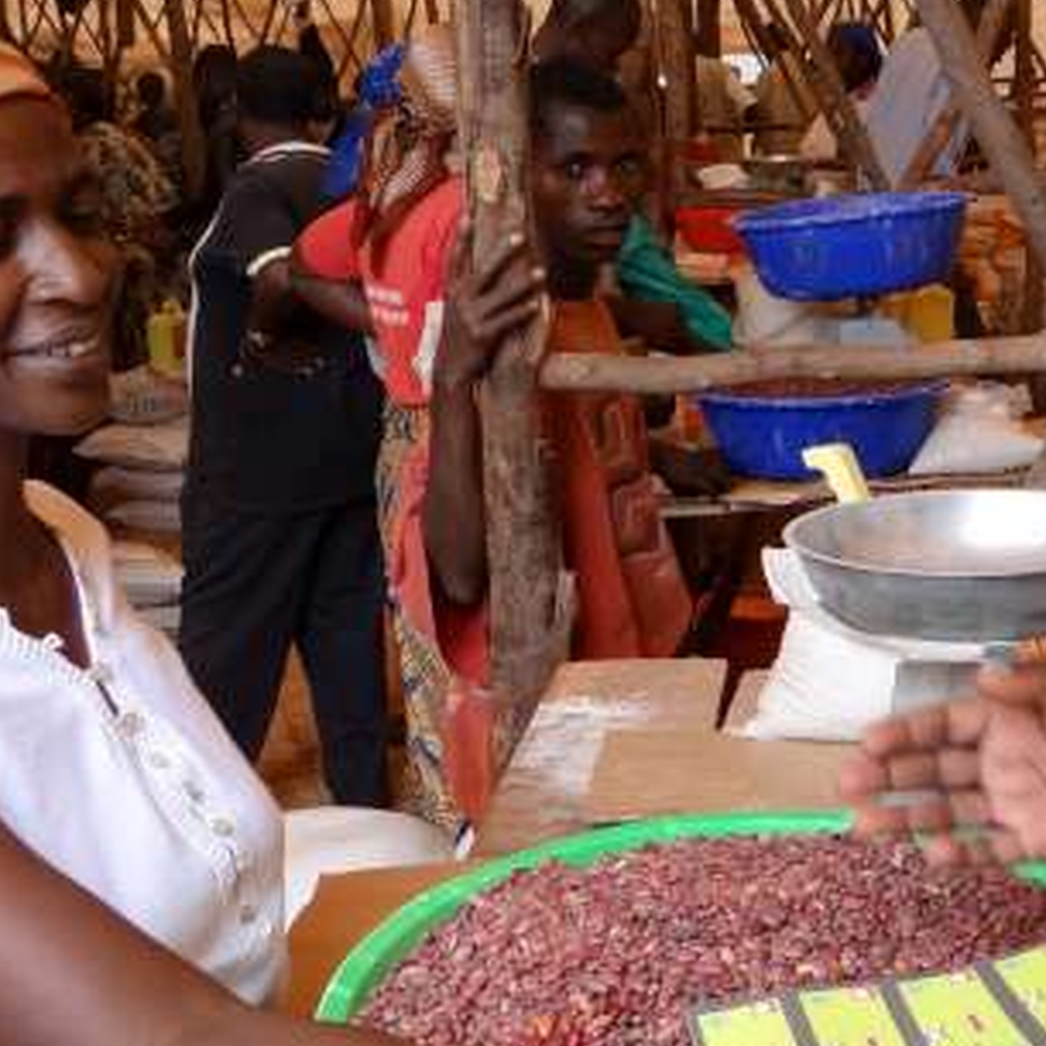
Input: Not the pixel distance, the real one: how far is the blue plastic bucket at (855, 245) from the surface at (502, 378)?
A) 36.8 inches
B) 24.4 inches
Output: A)
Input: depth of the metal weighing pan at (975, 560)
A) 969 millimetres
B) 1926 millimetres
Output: B)
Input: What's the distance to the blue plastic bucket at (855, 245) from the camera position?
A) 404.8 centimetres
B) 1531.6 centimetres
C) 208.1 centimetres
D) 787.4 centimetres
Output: A)
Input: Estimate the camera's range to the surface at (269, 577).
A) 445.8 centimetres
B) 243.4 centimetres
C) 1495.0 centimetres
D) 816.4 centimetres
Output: A)
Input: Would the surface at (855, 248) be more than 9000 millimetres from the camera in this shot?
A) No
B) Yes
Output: A)
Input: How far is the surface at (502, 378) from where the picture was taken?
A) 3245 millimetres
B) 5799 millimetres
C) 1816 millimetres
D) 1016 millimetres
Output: A)
